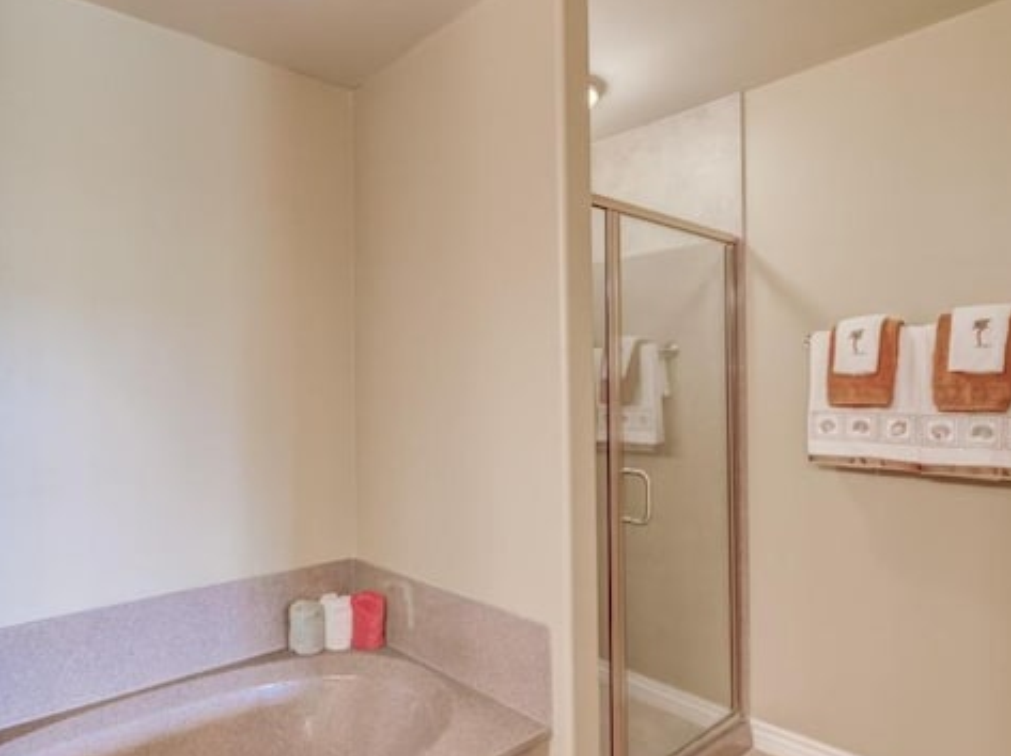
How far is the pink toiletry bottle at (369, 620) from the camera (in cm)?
200.2
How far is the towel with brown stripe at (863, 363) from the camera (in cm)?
196.3
